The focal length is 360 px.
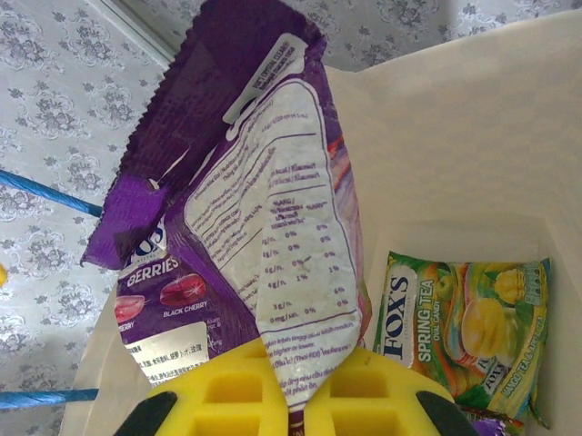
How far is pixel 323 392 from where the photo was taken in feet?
0.207

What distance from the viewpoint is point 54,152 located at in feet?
1.530

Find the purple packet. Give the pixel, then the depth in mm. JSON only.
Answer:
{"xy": [236, 181], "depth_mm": 86}

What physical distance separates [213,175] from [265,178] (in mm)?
25

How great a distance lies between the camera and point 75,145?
1.595ft

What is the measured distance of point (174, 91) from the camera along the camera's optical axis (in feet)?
0.252

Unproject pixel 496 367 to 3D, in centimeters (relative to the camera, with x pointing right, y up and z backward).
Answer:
(16.3, -11.9, -28.1)

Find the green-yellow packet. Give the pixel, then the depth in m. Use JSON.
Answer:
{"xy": [464, 327], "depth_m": 0.295}

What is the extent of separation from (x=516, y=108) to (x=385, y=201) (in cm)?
17.8

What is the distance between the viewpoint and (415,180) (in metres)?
0.252

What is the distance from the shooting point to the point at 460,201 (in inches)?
10.77

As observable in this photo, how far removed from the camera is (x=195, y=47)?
2.73 inches

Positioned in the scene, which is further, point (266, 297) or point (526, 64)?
point (526, 64)

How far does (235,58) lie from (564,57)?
0.361ft

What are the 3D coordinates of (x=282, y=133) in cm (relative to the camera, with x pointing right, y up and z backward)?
(-0.2, 1.7, -6.9)

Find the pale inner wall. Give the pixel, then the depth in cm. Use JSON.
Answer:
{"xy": [456, 137], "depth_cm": 18.0}

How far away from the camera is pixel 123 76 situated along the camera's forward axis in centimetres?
52.6

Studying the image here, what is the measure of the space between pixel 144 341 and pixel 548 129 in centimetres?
18.1

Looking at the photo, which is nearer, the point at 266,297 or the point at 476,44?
the point at 266,297

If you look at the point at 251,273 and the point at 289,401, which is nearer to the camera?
the point at 289,401
